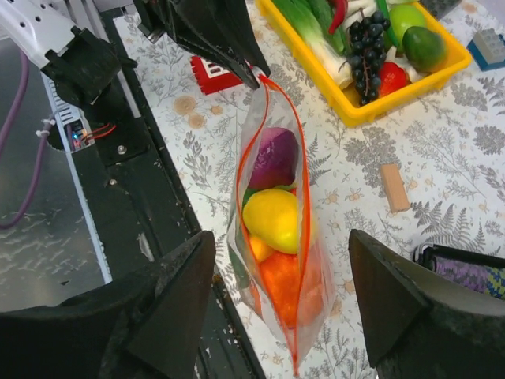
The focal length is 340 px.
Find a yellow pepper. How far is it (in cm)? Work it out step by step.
Position in the image: (271, 207)
Endpoints: (271, 189), (271, 246)
Size in pixels = 246 - 189 = 57 px
True size ≈ 5.7 cm
Distance = focal length * true size / size in pixels = 340 * 5.7 / 57 = 34.0 cm
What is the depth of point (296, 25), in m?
0.58
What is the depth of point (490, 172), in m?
0.55
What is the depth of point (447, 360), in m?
0.06
